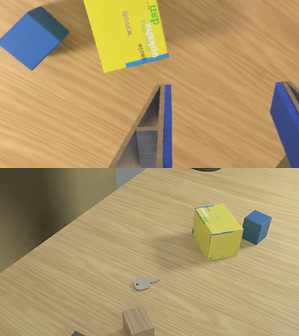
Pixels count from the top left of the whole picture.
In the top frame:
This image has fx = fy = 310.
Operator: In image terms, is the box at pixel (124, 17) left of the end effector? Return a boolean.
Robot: true
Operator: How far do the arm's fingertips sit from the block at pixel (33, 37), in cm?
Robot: 19.2 centimetres
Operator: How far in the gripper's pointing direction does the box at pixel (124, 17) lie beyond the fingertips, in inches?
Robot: 5.3 inches
